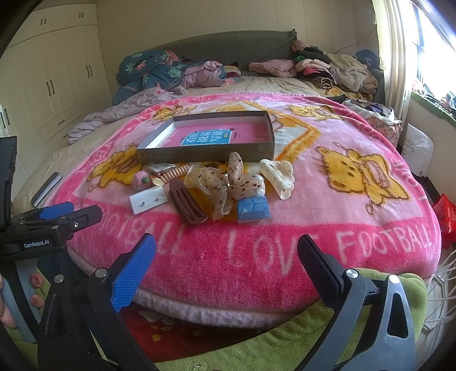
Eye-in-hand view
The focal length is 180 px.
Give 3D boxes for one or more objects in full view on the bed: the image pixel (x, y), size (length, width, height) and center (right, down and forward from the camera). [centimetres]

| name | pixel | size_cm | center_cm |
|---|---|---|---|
| translucent bow scrunchie | [222, 189] | [8.4, 8.1, 4.2] | [0.2, 0.1, 26.4] |
| brown hair clip | [189, 210] | [9.9, 3.0, 1.8] | [-6.7, 2.6, 26.6] |

